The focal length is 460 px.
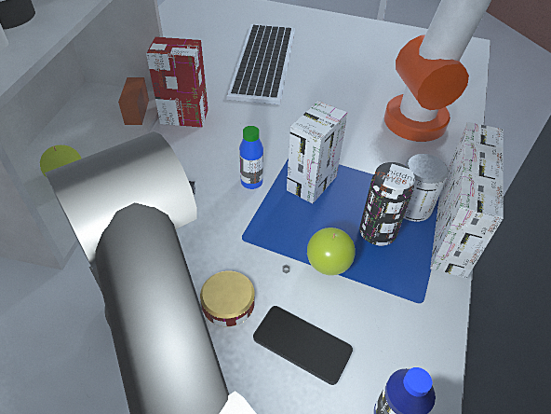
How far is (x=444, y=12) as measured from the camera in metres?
0.86

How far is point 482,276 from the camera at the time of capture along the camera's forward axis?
1698 mm

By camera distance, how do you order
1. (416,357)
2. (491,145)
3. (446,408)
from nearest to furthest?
(446,408) < (416,357) < (491,145)

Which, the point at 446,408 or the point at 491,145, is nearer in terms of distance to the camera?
the point at 446,408

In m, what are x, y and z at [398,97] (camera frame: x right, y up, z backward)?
(0.286, 0.254, -1.074)

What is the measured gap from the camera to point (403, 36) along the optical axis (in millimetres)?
1334

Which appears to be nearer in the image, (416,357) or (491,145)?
(416,357)

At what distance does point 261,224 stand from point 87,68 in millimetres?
606

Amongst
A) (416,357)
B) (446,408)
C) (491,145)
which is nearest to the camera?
(446,408)

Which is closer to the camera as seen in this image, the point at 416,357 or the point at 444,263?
the point at 416,357

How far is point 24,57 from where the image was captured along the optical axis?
63.1cm

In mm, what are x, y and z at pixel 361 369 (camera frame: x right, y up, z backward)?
(126, -238, -676)

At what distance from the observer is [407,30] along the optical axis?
1360 mm

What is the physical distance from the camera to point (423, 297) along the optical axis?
0.76 metres

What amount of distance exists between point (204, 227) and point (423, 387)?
466mm

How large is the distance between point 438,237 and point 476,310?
1021 millimetres

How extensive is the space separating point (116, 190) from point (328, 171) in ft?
1.78

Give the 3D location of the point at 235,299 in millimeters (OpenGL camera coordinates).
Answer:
(-61, -143, -708)

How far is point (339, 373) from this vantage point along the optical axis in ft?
2.17

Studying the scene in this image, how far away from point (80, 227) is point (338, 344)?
447 millimetres

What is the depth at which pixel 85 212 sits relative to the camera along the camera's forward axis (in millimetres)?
378

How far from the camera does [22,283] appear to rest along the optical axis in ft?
2.48

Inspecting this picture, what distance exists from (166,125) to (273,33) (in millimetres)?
466
